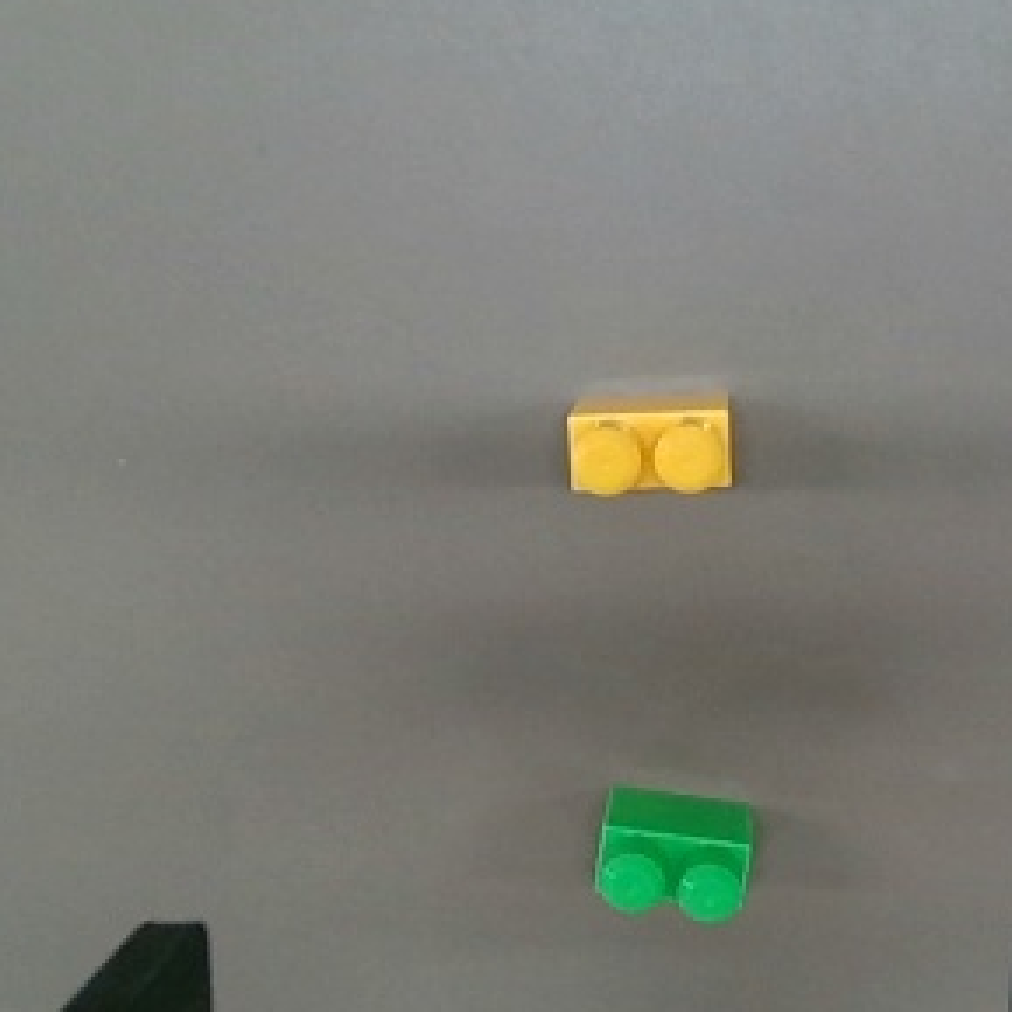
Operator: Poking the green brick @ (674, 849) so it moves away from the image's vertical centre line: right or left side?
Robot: left
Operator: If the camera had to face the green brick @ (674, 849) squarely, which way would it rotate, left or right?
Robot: right
